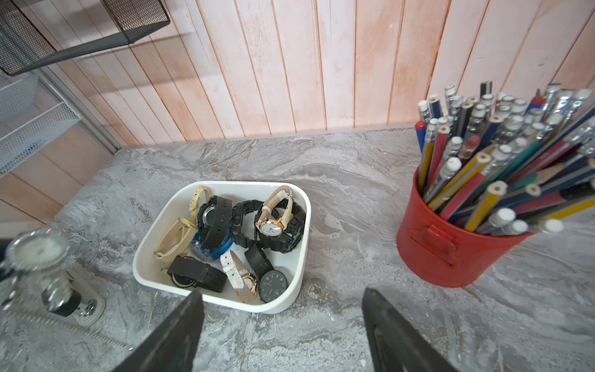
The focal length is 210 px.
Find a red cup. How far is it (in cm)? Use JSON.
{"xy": [449, 254], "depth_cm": 19.4}
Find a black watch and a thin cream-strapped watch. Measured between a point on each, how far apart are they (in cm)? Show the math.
Black watch: at (215, 225), depth ≈ 28.6 cm
Thin cream-strapped watch: at (271, 228), depth ≈ 27.4 cm
Difference across the image ≈ 7.7 cm
Depth difference = 28.6 − 27.4 = 1.2 cm
Distance = √(difference across the image² + depth difference²) = √(7.7² + 1.2²) = 7.8 cm
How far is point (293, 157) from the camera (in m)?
0.465
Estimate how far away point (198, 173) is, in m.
0.513
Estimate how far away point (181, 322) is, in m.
0.075
